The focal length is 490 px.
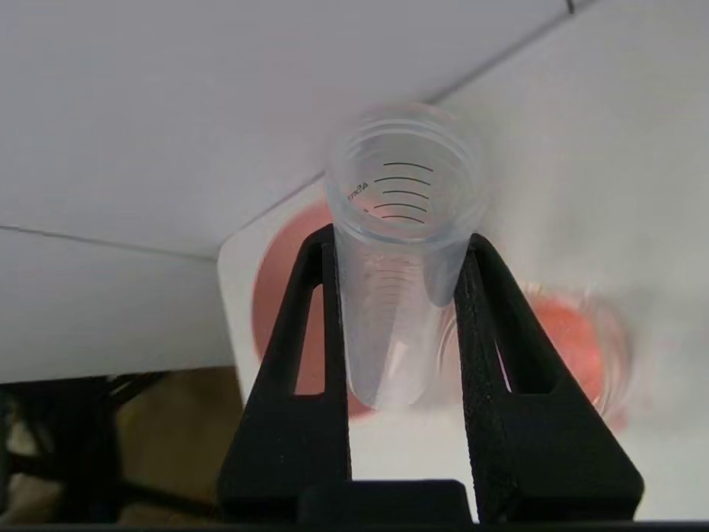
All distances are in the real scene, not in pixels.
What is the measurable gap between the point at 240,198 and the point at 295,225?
0.103 m

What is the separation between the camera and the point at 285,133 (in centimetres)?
36.9

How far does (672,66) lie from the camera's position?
297mm

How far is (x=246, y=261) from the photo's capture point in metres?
0.490

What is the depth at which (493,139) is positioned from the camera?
0.358 meters

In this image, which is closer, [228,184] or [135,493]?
[228,184]

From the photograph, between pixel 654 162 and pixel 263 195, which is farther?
pixel 263 195

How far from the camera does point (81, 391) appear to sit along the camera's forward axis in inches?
43.94

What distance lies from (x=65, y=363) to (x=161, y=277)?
0.920 ft

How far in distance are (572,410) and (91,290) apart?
1.742 ft

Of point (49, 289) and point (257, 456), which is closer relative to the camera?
point (257, 456)

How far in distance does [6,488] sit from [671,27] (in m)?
1.153

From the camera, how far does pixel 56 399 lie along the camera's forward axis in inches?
41.14

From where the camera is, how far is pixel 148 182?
37.3 cm

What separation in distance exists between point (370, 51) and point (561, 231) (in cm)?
17.2

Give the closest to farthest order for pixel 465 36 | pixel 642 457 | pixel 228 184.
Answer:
pixel 642 457
pixel 465 36
pixel 228 184

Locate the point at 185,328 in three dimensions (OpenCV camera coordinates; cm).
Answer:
(-24.4, 9.1, 71.0)

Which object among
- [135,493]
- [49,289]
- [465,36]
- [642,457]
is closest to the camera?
[642,457]

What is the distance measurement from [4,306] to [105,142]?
0.268 meters

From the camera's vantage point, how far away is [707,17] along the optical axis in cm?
28.9

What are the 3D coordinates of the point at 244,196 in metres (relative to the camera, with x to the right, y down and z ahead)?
(-0.098, -0.062, 0.437)

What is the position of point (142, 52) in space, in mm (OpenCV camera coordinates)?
(-114, -115, 261)

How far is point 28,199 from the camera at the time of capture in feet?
1.131
